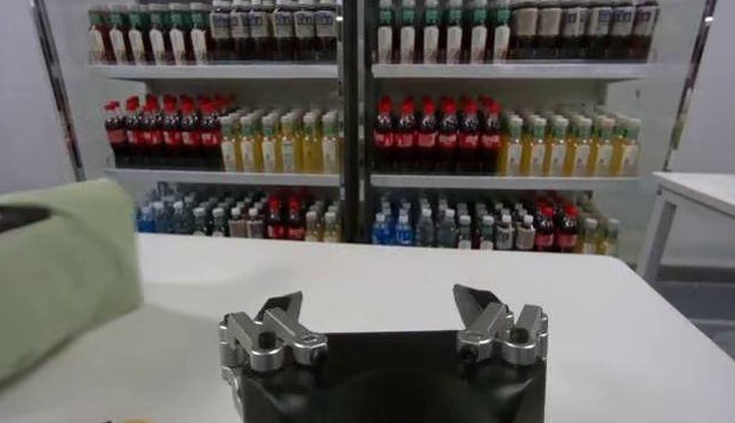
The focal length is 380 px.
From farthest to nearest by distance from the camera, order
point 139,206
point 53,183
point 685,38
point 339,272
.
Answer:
point 53,183 → point 139,206 → point 685,38 → point 339,272

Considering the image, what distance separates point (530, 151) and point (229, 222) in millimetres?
1094

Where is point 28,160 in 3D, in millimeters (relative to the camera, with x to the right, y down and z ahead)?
(-1864, -277, 2093)

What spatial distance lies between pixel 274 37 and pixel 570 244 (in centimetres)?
122.5

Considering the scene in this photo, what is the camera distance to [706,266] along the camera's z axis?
1.880 m

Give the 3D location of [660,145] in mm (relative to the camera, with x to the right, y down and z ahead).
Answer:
(890, -199, 1138)

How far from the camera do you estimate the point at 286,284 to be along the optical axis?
508mm

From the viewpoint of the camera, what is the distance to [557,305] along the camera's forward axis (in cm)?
47.2

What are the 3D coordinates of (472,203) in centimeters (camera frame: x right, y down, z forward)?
(41.1, -2.9, 149.1)

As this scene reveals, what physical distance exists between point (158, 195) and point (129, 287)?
1.329 m

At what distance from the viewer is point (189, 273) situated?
535 mm

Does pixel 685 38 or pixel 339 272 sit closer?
pixel 339 272

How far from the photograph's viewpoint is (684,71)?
1.050m

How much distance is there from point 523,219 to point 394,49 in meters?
0.726

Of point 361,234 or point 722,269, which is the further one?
point 722,269

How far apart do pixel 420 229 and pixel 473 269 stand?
2.635ft

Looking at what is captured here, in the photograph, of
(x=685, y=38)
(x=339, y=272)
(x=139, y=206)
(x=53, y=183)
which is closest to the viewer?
(x=339, y=272)

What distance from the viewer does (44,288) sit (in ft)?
1.159

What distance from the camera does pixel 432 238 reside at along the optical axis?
1354mm

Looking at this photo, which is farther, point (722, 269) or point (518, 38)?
point (722, 269)

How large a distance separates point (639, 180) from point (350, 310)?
120.2 centimetres

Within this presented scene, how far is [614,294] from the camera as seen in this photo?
496mm

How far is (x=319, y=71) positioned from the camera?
1.249 meters
